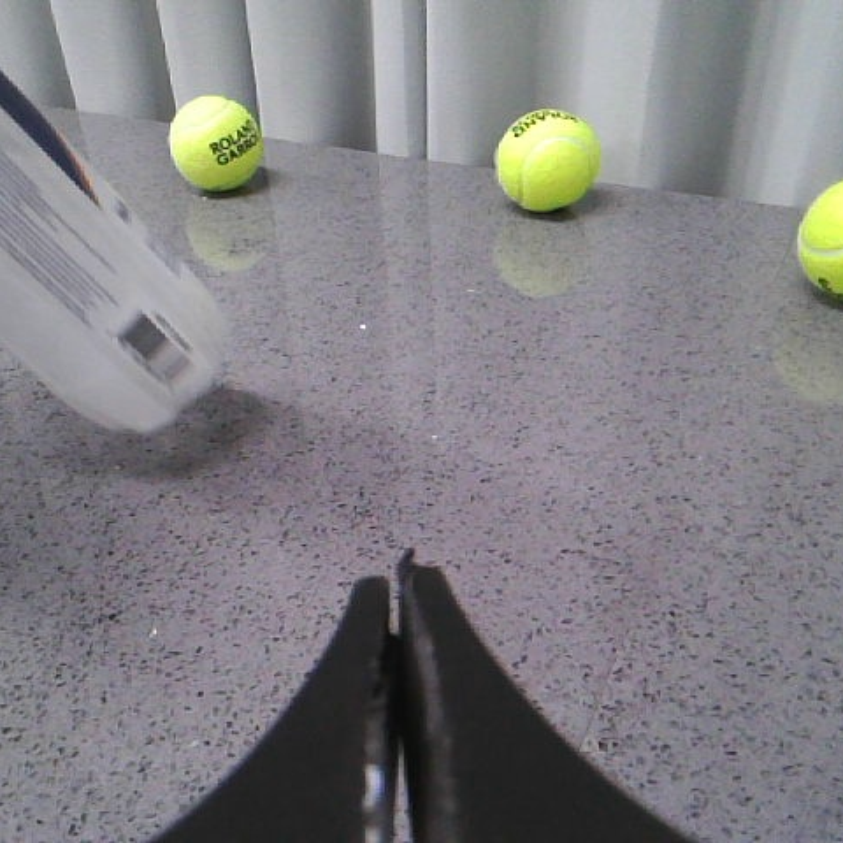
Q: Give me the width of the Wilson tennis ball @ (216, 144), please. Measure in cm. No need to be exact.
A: 7 cm
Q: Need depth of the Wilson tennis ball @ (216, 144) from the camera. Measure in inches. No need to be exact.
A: 25 in
